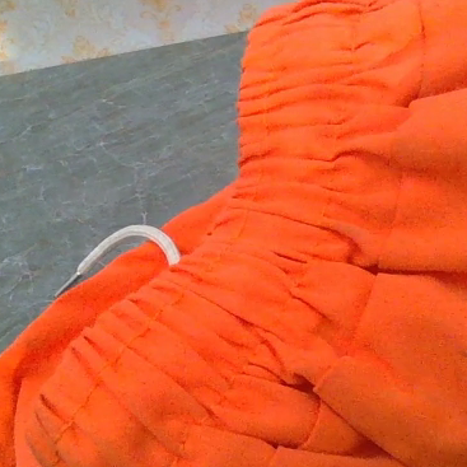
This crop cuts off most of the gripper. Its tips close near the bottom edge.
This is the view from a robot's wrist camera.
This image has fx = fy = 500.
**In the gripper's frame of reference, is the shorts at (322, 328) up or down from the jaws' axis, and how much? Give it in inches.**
It's 0.8 in up.

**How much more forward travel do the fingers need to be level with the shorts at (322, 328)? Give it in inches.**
0.5 in along the approach axis.

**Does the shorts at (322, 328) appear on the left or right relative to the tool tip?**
Pretty sure it's right.

